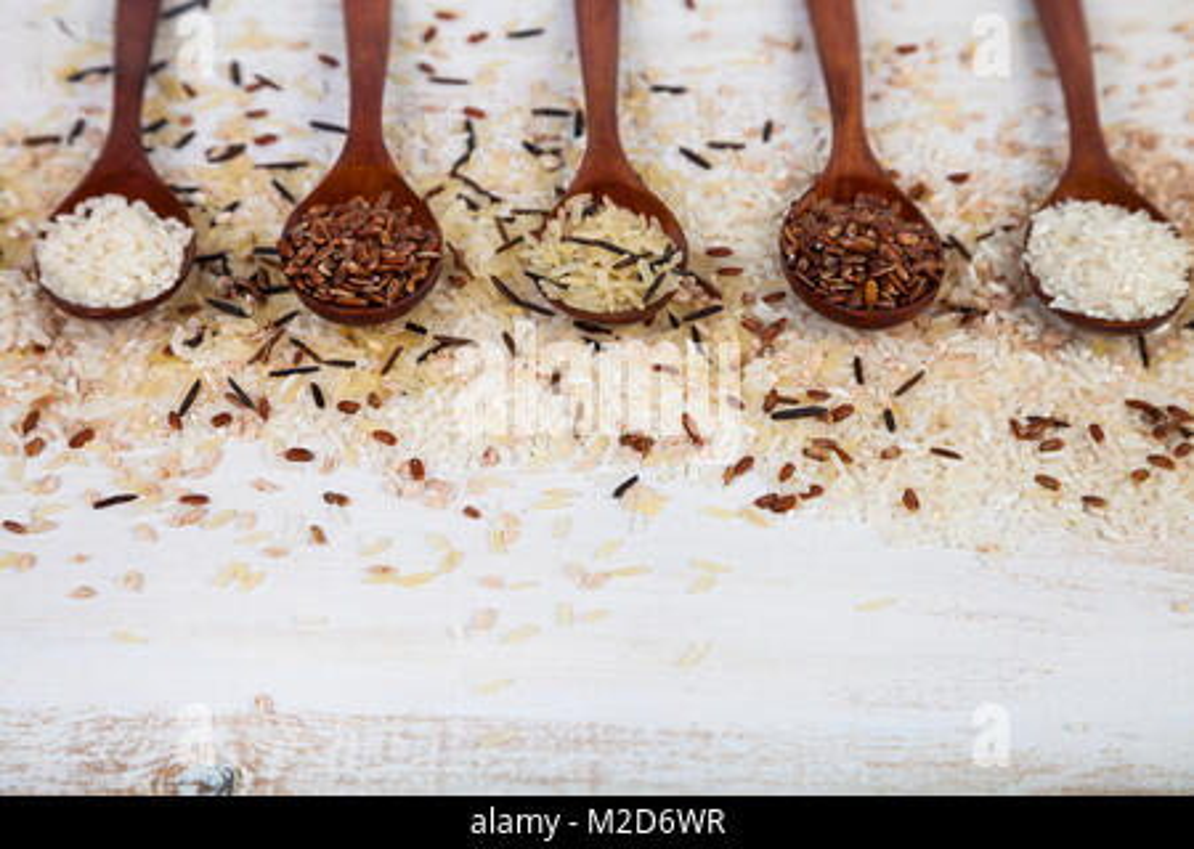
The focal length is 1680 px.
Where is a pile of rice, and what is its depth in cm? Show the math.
Pixel: (110, 253)
Edges: (38, 258), (189, 242)
Size in the image = √((189 - 38)² + (258 - 242)²) = 152 px
True size ≈ 3.7 cm
Distance from the camera = focal length × true size / size in the image = 1680 × 3.7 / 152 = 40.9 cm
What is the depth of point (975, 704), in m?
0.38
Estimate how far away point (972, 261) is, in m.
0.43
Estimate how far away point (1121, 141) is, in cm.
44.3
